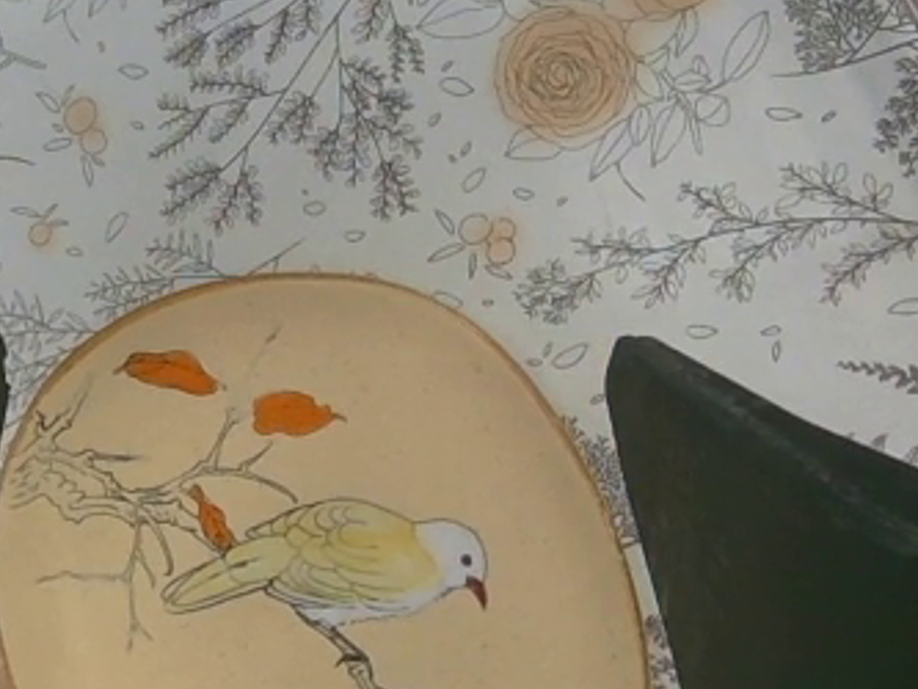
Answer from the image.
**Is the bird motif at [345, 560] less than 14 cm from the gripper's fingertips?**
nope

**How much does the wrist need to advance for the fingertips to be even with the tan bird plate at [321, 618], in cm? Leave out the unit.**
3.5

